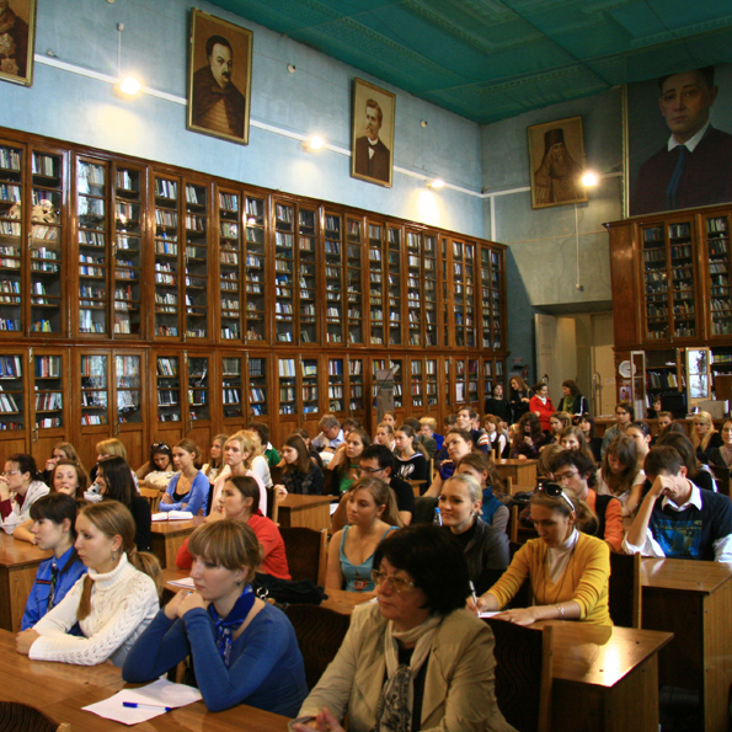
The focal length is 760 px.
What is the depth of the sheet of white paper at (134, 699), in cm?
218.6
